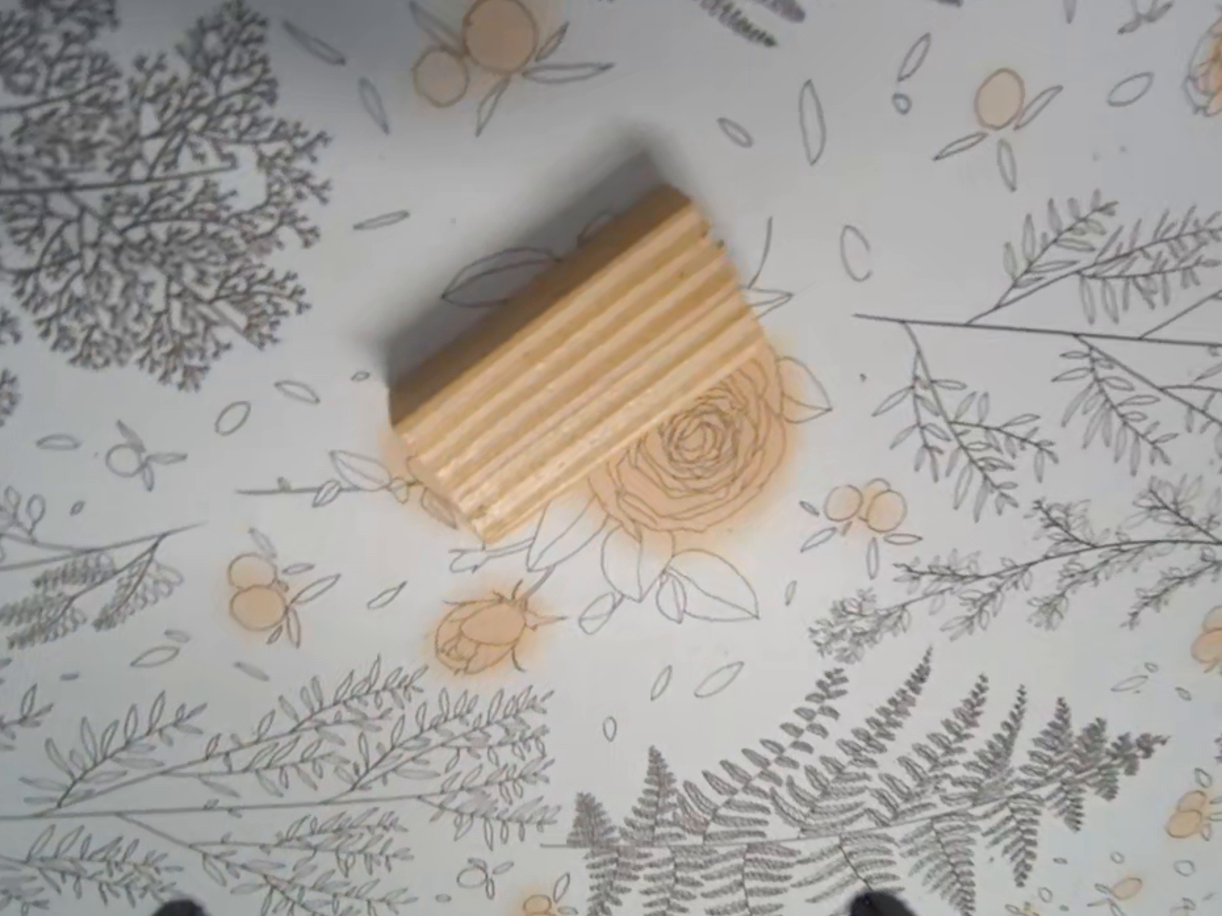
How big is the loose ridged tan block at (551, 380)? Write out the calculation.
Physical size ≈ 6.2 cm
Opposite edges: (413, 474), (731, 260)
Size in pixels = sqrt((731 - 413)^2 + (474 - 260)^2) = 383 px
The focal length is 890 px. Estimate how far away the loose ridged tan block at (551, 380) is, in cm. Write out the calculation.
Depth = focal length * physical size / size in pixels = 890 * 6.2 / 383 = 14.4 cm
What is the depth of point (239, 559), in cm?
16.7
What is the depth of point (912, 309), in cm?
17.0
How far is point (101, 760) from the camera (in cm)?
18.0
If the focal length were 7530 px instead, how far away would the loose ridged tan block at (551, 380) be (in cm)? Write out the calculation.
Depth = focal length * physical size / size in pixels = 7530 * 6.2 / 383 = 121.9 cm
